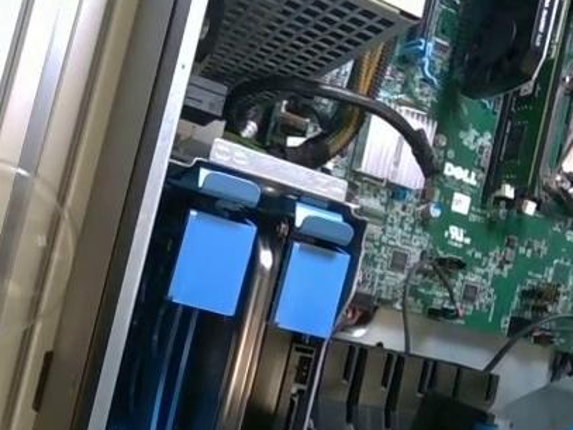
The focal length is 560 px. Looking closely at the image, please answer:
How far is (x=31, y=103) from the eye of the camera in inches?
11.32

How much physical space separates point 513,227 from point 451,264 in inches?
2.46

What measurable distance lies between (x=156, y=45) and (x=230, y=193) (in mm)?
44

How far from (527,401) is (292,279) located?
0.765 ft

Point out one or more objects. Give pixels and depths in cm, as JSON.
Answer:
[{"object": "grey power supply box", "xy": [290, 2], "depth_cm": 17.8}, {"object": "disk", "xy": [217, 262], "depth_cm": 15.5}]

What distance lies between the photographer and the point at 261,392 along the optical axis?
16.6 centimetres

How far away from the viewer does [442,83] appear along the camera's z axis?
360 mm

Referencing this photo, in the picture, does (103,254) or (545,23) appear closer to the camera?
(103,254)

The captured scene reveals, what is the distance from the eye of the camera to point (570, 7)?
1.287 ft

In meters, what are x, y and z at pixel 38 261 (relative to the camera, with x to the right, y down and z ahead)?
(-0.131, 0.024, 0.284)

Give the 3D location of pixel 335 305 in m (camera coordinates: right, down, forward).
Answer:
(0.015, 0.028, 0.171)

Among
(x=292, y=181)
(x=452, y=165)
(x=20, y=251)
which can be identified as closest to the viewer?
(x=292, y=181)

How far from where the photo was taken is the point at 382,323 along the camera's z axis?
1.171 ft

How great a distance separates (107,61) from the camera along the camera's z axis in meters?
0.305

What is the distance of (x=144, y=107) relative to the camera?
146 mm

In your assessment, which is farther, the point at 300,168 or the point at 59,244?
the point at 59,244

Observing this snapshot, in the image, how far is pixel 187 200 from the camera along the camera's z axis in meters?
0.156

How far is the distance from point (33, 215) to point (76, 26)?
0.342 feet
